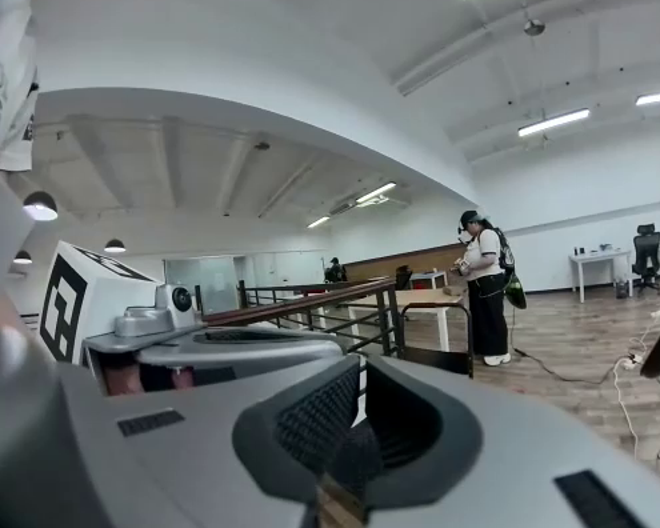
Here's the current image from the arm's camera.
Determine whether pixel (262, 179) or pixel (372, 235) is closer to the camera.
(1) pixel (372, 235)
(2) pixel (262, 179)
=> 2
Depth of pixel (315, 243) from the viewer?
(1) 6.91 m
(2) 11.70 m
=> 1
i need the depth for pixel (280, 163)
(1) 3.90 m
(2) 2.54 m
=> 1
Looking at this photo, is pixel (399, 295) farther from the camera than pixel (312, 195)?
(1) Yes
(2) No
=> 2
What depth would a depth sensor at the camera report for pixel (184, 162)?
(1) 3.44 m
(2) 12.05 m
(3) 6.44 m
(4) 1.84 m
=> 1
